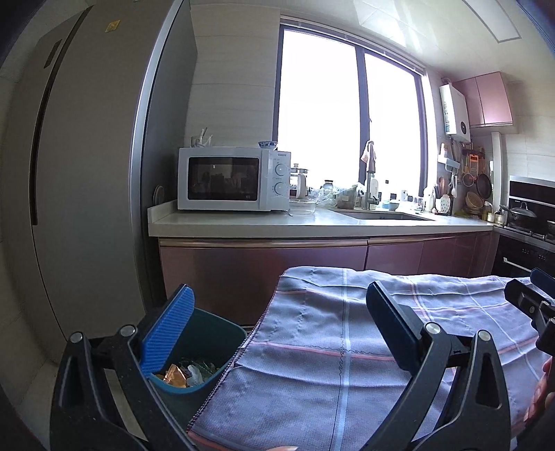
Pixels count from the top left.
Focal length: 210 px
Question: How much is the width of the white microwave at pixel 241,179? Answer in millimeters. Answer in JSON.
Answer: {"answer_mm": 241}

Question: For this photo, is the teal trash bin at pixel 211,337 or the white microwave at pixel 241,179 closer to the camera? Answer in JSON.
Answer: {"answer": "teal trash bin"}

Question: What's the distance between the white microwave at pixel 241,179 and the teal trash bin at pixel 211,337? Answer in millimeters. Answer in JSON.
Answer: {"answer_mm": 578}

